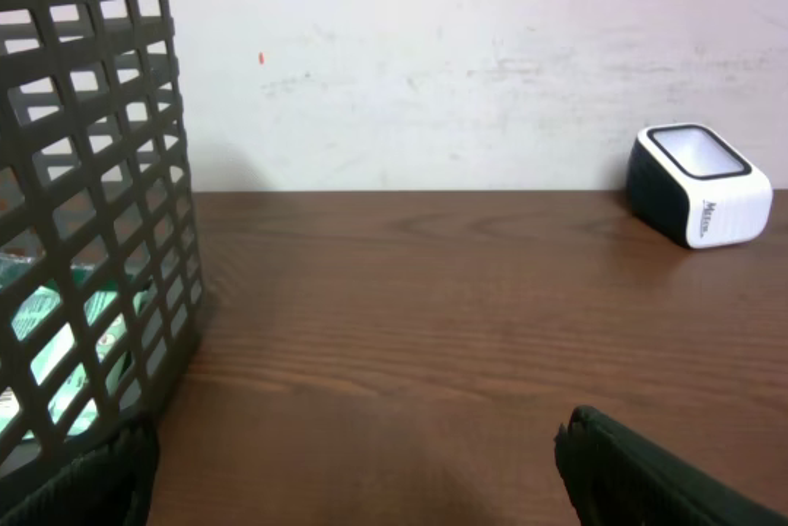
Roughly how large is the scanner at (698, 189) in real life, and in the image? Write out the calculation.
Actual size ≈ 14.1 cm
Edges: (633, 146), (761, 232)
Size in the image = √((761 − 633)² + (232 − 146)²) = 154 px
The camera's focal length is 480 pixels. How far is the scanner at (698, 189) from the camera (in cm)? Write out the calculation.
Depth = focal length × actual size ÷ size in the image = 480 × 14.1 ÷ 154 = 43.9 cm
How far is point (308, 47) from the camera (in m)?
0.54
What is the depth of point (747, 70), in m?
0.49
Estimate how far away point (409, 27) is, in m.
0.51
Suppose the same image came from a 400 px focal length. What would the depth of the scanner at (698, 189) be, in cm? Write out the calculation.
Depth = focal length × actual size ÷ size in the image = 400 × 14.1 ÷ 154 = 36.6 cm
